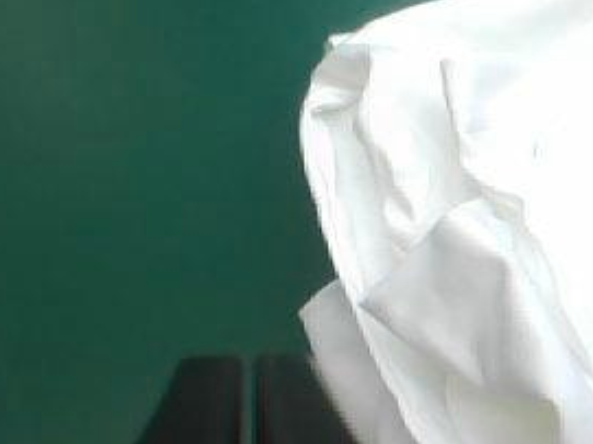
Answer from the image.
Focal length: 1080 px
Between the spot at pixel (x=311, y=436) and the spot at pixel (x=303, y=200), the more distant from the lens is the spot at pixel (x=303, y=200).
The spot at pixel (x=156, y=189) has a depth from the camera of 38.9 centimeters.
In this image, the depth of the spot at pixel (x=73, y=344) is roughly 39.3 centimeters.
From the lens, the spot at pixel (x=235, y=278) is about 37.7 centimeters away.
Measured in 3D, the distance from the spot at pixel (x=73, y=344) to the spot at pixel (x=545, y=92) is 18.7 centimeters.
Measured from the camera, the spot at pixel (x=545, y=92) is 33.9 centimeters away.
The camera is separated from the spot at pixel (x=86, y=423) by 38.9 centimeters.
